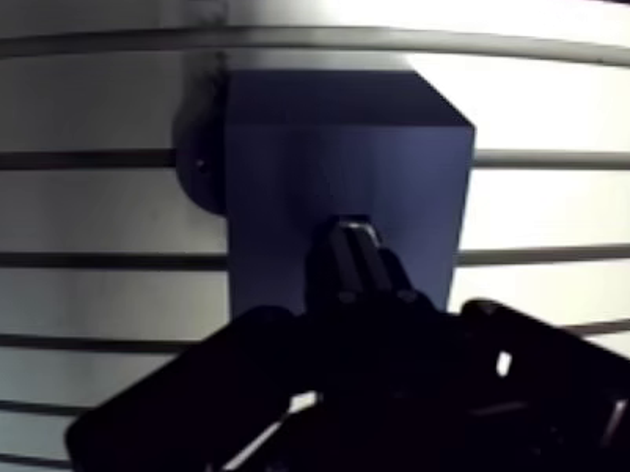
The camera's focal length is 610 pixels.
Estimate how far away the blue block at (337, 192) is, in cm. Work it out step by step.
Actual size ~ 7.3 cm
Opposite edges: (225, 192), (465, 192)
Size in pixels = 465 - 225 = 240 px
Depth = focal length * actual size / size in pixels = 610 * 7.3 / 240 = 18.6 cm
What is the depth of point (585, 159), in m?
0.250
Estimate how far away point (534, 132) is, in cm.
23.9
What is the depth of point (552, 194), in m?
0.252
